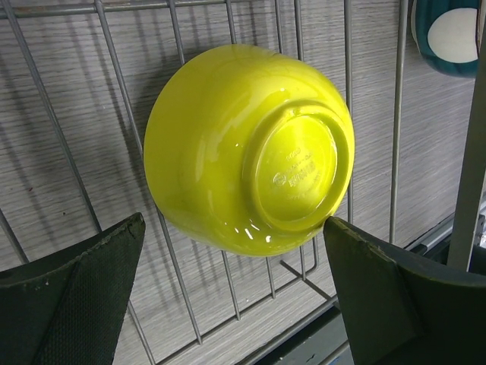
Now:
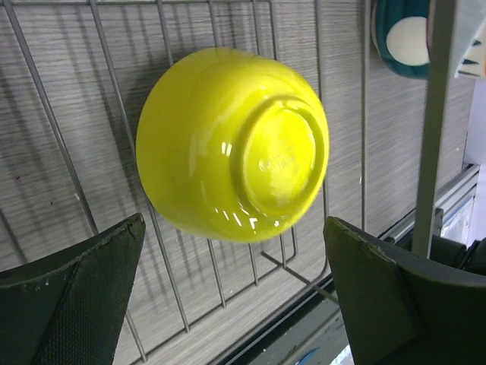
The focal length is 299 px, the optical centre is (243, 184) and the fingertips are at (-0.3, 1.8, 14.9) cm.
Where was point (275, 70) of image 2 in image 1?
[297, 70]
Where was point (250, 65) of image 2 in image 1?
[269, 65]
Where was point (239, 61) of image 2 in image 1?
[257, 60]
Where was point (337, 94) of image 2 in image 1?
[369, 95]
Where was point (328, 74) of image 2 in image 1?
[359, 74]
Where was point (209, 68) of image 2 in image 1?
[222, 68]
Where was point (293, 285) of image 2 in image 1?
[313, 294]
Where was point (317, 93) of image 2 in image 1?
[343, 95]
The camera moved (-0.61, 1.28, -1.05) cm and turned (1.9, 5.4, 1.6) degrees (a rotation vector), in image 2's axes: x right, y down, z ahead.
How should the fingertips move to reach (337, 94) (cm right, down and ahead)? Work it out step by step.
Match in image 1: (369, 95)
Lens distortion: small, but the parallax is too slight for a reliable depth
Depth by eye ≈ 27.7 cm
Right of the camera = (x - centre x) · depth / focal length = (337 - 243) · 27.7 / 299 = 8.7 cm
Down from the camera = (y - centre y) · depth / focal length = (94 - 184) · 27.7 / 299 = -8.3 cm
Offset = (right, down, depth) - fingertips = (8.7, -8.3, 27.7) - (-0.3, 1.8, 14.9) = (9.0, -10.1, 12.8) cm
Between the fingers? no
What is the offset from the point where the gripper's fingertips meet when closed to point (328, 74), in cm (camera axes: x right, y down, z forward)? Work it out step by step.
Match in image 1: (359, 74)
Lens distortion: small, but the parallax is too slight for a reliable depth
Depth by eye ≈ 26.3 cm
Right of the camera = (x - centre x) · depth / focal length = (328 - 243) · 26.3 / 299 = 7.5 cm
Down from the camera = (y - centre y) · depth / focal length = (74 - 184) · 26.3 / 299 = -9.7 cm
Offset = (right, down, depth) - fingertips = (7.5, -9.7, 26.3) - (-0.3, 1.8, 14.9) = (7.8, -11.5, 11.4) cm
Between the fingers? no
